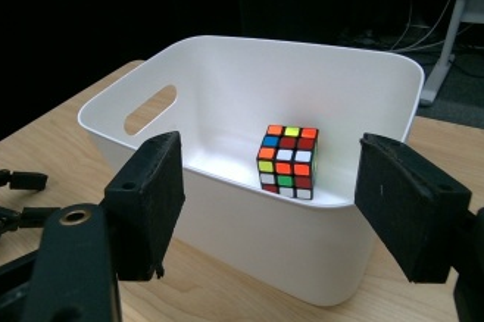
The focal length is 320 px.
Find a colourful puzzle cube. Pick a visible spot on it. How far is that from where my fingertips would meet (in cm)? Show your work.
Where the fingertips would meet: at (268, 170), depth ≈ 11.2 cm
Colourful puzzle cube: at (286, 156), depth ≈ 32.2 cm
Forward = object depth - fingertip depth = 32.2 - 11.2 = 21.0 cm
Right of the fingertips ≈ 3.5 cm
Down from the fingertips ≈ 0.2 cm
Total distance = √(forward² + right² + down²) = √(21.0² + 3.5² + 0.2²) = 21.3 cm
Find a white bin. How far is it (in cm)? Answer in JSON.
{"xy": [252, 83], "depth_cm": 37.1}
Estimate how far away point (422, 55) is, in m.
1.739
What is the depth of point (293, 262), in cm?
22.2
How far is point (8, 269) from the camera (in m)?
0.066
